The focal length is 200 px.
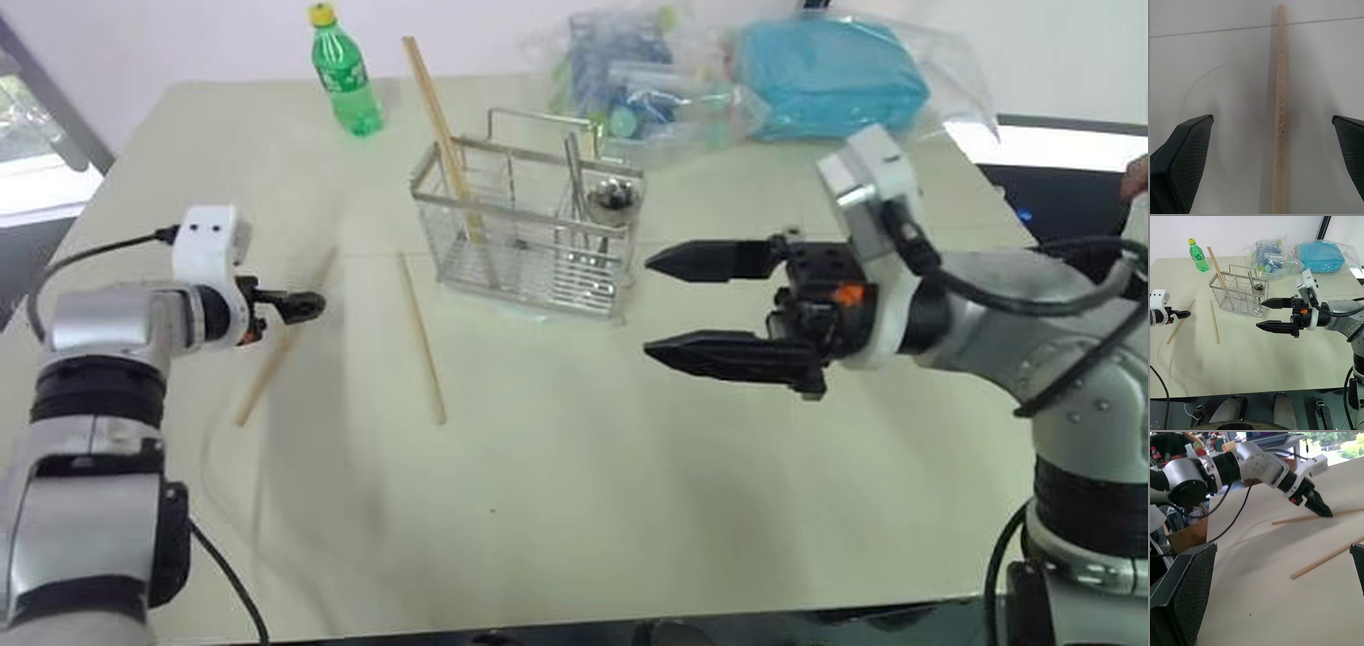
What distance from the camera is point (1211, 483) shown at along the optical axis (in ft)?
1.134

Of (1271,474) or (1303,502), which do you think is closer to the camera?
(1271,474)

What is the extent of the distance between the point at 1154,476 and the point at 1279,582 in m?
0.269

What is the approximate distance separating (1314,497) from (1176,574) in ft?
1.413

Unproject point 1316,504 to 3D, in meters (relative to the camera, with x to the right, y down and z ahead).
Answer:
(0.137, -0.080, 0.454)

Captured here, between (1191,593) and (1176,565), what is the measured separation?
12 mm

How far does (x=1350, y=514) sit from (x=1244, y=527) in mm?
257

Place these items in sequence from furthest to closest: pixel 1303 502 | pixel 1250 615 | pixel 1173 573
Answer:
pixel 1303 502
pixel 1250 615
pixel 1173 573

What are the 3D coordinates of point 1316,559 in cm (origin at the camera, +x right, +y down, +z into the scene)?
(11.2, 3.8, 36.7)

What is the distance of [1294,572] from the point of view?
0.353 meters

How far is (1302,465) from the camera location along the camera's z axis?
0.438m

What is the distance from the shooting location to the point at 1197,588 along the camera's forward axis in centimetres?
7.4

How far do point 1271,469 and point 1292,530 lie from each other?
14.4 cm

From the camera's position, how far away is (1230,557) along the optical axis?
16.67 inches

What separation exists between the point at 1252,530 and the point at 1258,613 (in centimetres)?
22.9

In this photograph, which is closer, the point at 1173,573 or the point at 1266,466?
the point at 1173,573

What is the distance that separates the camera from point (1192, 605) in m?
0.069

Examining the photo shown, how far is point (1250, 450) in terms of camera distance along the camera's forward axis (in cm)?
36.9

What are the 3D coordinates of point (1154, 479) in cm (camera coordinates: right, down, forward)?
(-16.0, -9.3, 30.1)

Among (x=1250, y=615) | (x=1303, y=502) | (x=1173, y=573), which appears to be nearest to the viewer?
(x=1173, y=573)

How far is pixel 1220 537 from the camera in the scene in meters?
0.491

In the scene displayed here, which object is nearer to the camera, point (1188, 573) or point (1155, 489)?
point (1188, 573)

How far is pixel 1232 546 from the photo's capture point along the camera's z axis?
0.450 metres
